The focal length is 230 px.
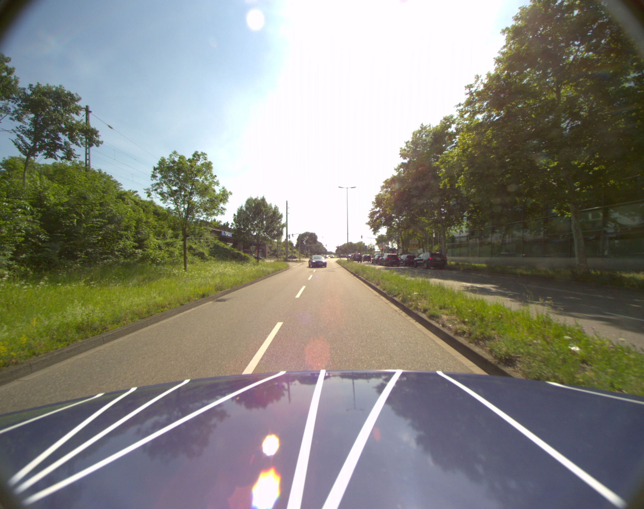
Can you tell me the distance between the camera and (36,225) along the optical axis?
944 centimetres

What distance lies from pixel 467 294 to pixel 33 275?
52.8 ft

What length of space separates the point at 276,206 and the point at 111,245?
58.7ft

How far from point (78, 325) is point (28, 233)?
744cm

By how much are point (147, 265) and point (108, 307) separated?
8.81 metres

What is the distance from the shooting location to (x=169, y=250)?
54.5 ft

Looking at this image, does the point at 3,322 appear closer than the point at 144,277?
Yes

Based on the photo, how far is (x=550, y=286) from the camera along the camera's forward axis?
11.9 meters

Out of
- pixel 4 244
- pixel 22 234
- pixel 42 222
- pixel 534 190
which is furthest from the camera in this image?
pixel 534 190

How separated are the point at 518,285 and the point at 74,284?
746 inches

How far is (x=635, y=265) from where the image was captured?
1753 cm

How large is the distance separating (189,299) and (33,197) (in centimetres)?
1011

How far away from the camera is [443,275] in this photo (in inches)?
692

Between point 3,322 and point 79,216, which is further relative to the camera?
point 79,216

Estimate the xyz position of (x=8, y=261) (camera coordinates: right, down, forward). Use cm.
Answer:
(-1028, 13, 738)

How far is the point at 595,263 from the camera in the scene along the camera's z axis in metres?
20.1

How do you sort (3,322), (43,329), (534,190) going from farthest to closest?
(534,190)
(3,322)
(43,329)

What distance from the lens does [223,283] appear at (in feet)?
33.4

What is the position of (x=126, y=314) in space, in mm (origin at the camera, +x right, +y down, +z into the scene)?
(-4687, 1377, 5398)

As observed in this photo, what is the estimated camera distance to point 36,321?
4.68m

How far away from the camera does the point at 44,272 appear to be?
8578 mm

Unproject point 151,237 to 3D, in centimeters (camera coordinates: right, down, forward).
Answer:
(-1223, -137, 1612)

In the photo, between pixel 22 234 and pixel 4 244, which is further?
pixel 22 234
